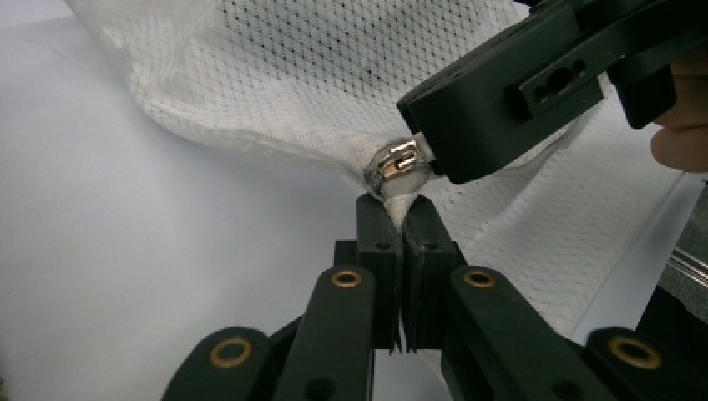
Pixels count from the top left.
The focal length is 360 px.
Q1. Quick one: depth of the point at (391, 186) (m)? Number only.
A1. 0.097

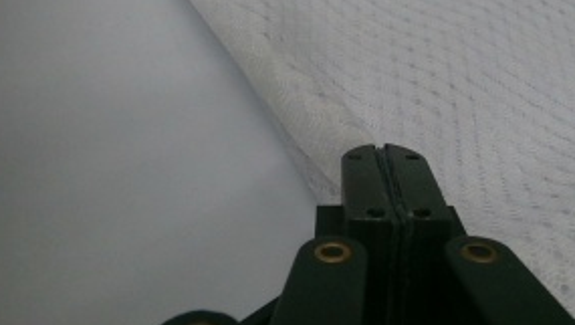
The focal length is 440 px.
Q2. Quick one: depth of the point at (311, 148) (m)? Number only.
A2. 0.111

